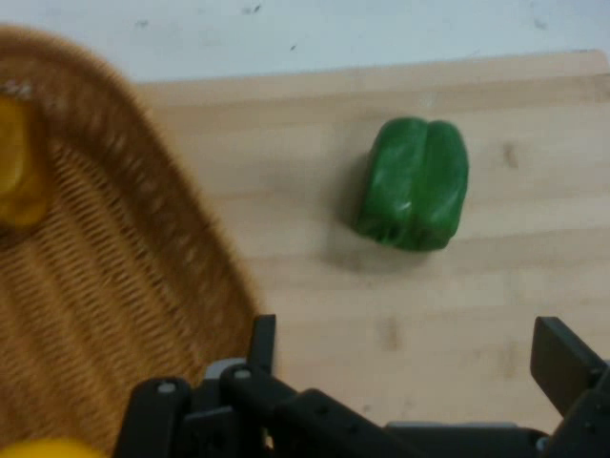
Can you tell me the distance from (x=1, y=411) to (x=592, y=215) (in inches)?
16.45

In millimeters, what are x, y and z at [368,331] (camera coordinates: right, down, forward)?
(42, 70, 389)

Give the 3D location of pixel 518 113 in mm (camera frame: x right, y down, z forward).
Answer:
(161, -87, 440)

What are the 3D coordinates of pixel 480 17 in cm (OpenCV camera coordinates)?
(14.4, -17.3, 47.8)

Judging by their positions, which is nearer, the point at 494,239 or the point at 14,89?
the point at 14,89

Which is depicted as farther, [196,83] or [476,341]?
[196,83]

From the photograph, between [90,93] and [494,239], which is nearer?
[90,93]

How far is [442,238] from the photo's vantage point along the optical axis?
1.174 feet

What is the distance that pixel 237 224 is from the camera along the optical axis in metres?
0.41

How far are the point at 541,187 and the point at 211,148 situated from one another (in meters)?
0.24

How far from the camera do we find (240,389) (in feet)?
0.41

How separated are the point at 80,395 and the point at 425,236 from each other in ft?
0.78

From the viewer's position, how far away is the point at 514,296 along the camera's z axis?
401mm

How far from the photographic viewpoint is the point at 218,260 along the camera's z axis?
33.7 centimetres

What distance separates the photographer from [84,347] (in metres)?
0.37

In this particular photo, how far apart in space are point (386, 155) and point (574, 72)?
20.0cm

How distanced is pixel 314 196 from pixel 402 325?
0.11 m

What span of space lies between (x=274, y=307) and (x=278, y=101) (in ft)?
0.51

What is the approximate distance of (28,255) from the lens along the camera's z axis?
0.39 m

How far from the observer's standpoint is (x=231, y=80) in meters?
0.44

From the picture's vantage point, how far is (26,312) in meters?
0.38
